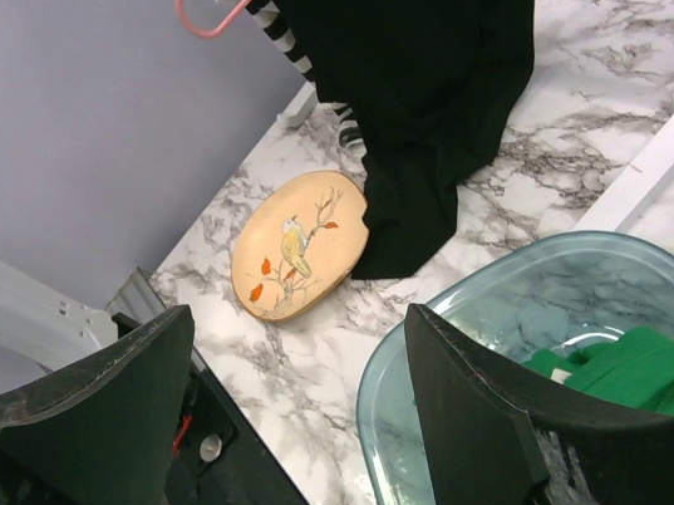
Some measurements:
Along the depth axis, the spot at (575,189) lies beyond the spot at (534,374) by 0.37 m.
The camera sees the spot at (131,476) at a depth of 0.10 m.
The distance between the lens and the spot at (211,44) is 0.72 m.
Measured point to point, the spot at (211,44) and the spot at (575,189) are 0.54 m apart.
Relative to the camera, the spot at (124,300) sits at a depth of 0.78 m.
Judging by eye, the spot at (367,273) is 0.54 m from the camera.
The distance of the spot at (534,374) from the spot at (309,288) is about 0.48 m.
